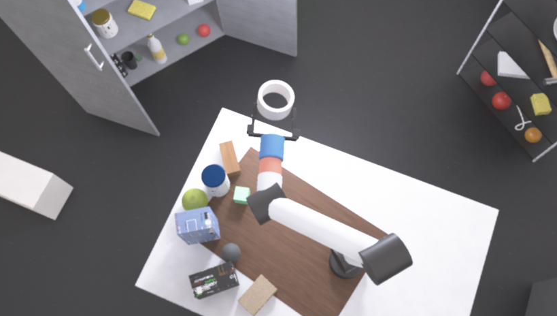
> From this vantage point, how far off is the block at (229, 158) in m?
approx. 1.59 m
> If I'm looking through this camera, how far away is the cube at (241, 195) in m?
approx. 1.54 m
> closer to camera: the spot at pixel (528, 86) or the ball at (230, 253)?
the ball at (230, 253)
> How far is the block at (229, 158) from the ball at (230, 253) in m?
approx. 0.30 m
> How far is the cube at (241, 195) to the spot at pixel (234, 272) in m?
approx. 0.24 m
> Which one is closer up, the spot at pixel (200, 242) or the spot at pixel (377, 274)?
the spot at pixel (377, 274)
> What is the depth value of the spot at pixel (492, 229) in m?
approx. 1.52 m
